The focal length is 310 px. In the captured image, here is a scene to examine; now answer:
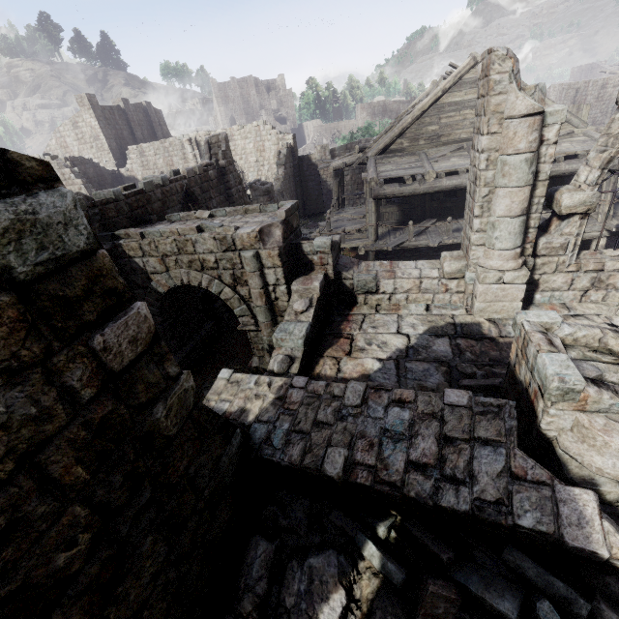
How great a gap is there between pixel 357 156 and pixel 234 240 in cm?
1374

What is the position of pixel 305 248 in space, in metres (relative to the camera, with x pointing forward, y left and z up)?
(8.42, 0.12, 1.67)

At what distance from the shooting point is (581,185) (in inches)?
263

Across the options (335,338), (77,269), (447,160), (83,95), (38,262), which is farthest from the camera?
(83,95)

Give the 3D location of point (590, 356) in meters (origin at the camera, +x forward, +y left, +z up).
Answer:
(3.80, -3.45, -0.58)

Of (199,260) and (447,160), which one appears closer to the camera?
(199,260)

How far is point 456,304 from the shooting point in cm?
842

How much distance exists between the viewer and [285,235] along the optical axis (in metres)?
8.16

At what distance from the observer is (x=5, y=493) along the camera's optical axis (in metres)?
1.76

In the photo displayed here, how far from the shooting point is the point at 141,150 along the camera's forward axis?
31.8 m

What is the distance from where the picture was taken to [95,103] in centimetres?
3109

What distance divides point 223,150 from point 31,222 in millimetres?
16342

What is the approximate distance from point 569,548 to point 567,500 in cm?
37

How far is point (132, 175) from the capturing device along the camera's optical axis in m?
33.5

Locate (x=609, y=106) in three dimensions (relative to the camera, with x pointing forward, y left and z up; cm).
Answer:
(3559, -3454, 2330)

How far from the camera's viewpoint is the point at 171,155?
31.5m

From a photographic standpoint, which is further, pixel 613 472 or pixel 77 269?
pixel 613 472

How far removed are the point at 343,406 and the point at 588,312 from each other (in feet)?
22.4

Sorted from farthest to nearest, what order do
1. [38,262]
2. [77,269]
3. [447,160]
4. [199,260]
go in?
[447,160]
[199,260]
[77,269]
[38,262]

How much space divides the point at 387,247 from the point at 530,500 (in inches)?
438

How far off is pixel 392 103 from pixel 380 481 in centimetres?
8439

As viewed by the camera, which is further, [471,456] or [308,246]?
[308,246]

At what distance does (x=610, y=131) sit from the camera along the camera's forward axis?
20.9ft
